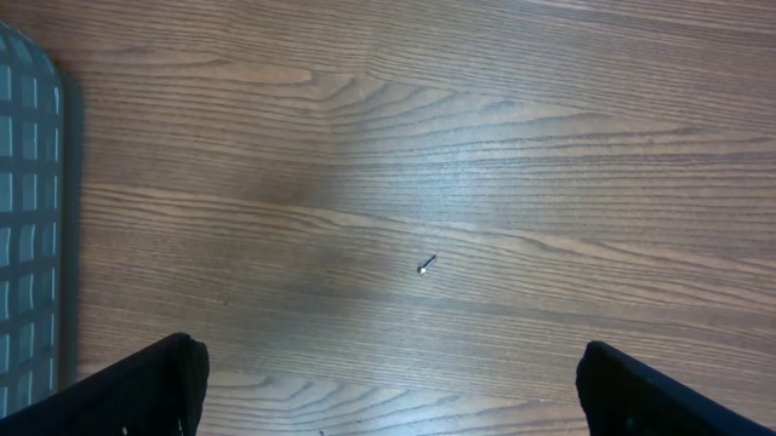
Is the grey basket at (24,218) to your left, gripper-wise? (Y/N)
Y

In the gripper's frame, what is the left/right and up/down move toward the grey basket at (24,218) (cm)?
left by 25.4; down by 4.7

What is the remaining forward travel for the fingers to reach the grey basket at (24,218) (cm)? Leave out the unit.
17.3

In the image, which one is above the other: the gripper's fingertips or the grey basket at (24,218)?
the grey basket at (24,218)

